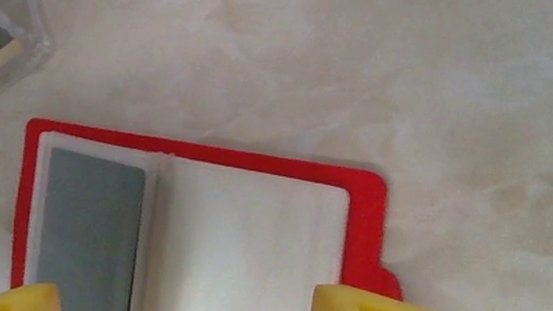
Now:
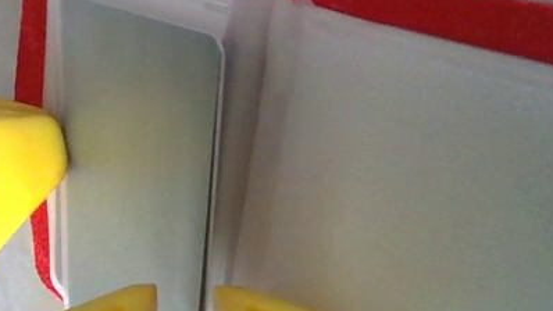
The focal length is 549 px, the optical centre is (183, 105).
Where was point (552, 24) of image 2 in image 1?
[250, 159]
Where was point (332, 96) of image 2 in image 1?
[186, 189]
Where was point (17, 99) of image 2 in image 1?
[9, 218]
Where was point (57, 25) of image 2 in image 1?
[46, 172]
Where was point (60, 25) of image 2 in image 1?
[48, 172]
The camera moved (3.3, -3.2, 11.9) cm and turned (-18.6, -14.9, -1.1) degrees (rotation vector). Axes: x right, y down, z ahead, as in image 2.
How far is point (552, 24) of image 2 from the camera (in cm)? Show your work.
In image 1: (250, 159)
Lens distortion: small
Corrected for the turn = (250, 159) rotated by (18.6, 14.9, 1.1) degrees = (408, -22)
Parallax in x = 408 - 552 = -144 px
Pixels from centre = 408 - 183 = 225 px
Depth = (focal length * move right - pixels from centre * move ahead) / parallax = (549 * 3.3 - 225 * 11.9) / (-144) = (1811.7 - 2677.5) / (-144) = -865.8 / (-144) = 6.0 cm
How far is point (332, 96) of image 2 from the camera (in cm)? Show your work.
In image 1: (186, 189)
Lens distortion: small
Corrected for the turn = (186, 189) rotated by (18.6, 14.9, 1.1) degrees = (334, 9)
Parallax in y = 9 - 96 = -87 px
Pixels from centre = 9 - 105 = -96 px
Depth = (focal length * move down - pixels from centre * move ahead) / parallax = (549 * (-3.2) - (-96) * 11.9) / (-87) = (-1756.8 - (-1142.4)) / (-87) = -614.4 / (-87) = 7.1 cm
